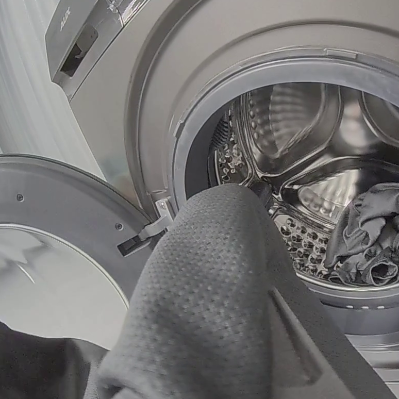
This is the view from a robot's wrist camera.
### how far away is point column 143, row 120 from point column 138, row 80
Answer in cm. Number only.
4.8

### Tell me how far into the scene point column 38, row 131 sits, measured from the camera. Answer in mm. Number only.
1828

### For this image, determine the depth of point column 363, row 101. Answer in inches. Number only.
14.0

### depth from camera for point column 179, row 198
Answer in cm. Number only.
30.9

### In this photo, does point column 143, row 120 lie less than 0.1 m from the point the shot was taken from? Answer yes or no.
no

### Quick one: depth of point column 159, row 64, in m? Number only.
0.228

